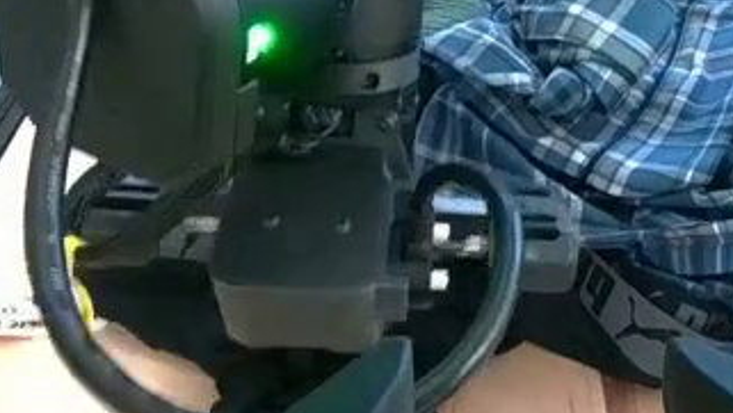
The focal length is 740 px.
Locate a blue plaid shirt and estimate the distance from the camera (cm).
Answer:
(654, 58), 34.9 cm

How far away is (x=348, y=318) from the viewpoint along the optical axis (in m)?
0.202

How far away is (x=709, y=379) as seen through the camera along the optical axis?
83mm

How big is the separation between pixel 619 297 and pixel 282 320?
191mm

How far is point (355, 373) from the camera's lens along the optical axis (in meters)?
0.091

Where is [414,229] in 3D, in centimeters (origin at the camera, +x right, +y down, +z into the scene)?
(1.6, 0.7, 23.0)

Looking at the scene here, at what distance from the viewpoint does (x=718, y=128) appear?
1.107 feet

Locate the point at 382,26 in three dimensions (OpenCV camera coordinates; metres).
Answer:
(0.005, -0.050, 0.209)

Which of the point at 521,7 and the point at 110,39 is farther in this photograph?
the point at 521,7

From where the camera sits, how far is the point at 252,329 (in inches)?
8.21

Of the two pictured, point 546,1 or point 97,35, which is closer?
point 97,35

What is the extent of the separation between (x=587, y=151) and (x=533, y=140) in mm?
26

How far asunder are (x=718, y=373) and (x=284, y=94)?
15.0 cm

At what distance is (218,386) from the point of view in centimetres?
32.5

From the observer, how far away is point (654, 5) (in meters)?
0.359

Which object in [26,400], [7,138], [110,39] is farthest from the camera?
[7,138]

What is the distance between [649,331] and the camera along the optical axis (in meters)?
0.328

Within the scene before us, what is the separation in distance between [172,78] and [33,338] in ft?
0.760
